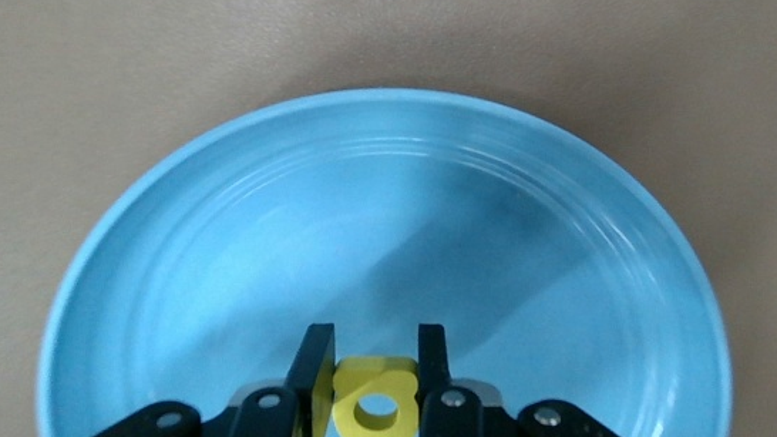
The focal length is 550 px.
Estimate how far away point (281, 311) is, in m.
0.173
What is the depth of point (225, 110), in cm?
16.6
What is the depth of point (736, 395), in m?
0.187
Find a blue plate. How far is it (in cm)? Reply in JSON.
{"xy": [377, 212], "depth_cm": 16.6}
